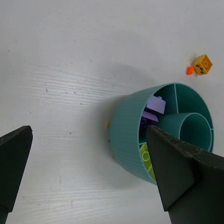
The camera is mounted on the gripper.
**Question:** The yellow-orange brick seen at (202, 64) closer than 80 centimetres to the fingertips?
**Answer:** Yes

